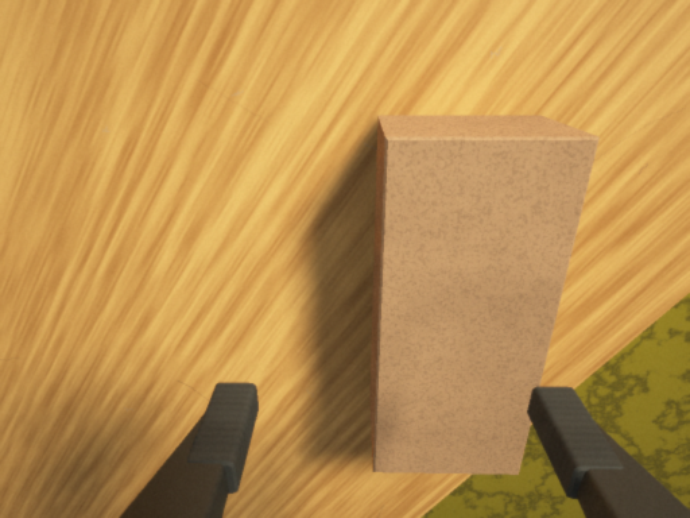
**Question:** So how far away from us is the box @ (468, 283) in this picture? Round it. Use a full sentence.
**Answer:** Relative to the camera, the box @ (468, 283) sits at a depth of 14 cm.

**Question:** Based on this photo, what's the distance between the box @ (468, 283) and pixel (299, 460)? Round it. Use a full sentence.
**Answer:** The distance of the box @ (468, 283) from pixel (299, 460) is about 15 cm.

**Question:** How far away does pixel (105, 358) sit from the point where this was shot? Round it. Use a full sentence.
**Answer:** The distance from the camera to pixel (105, 358) comes out to 21 cm.

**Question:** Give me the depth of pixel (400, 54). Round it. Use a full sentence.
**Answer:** The range from the camera to pixel (400, 54) is 15 cm.

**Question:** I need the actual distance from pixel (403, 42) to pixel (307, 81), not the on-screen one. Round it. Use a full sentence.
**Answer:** The direct distance between pixel (403, 42) and pixel (307, 81) works out to 3 cm.

